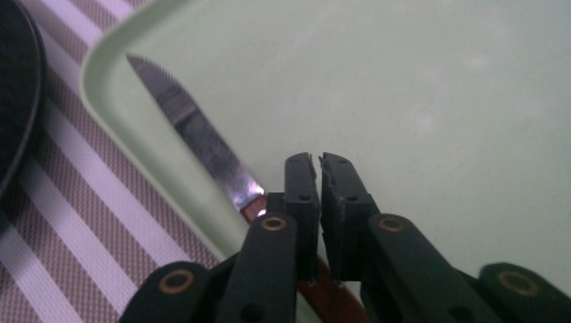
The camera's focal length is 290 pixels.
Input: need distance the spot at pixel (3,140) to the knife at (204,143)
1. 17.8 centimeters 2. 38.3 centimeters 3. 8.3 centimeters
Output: 3
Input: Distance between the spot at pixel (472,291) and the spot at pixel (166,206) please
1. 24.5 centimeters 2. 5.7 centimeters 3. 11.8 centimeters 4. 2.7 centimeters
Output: 3
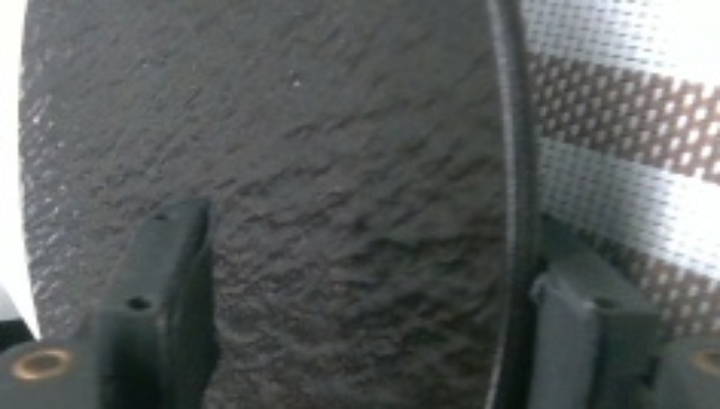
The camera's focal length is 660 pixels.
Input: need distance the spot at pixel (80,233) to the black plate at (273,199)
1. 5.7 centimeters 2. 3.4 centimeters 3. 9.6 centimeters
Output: 3
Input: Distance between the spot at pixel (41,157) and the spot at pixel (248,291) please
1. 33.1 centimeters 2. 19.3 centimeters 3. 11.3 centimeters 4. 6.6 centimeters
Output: 3
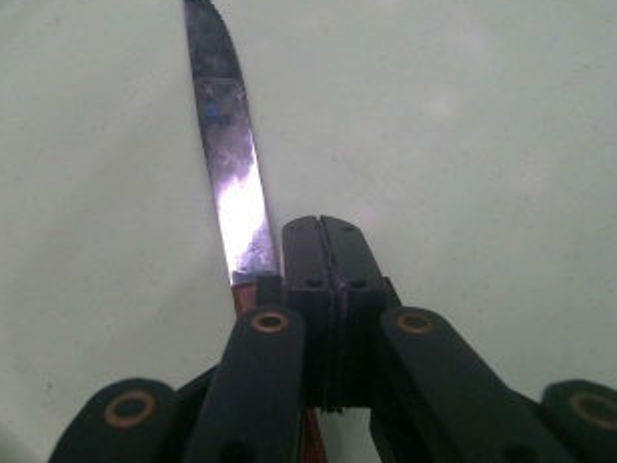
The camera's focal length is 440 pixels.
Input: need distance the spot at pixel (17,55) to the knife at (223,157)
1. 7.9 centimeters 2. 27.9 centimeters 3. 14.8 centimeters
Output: 1
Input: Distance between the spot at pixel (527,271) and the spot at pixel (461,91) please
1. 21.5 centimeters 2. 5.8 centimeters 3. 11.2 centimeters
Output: 2
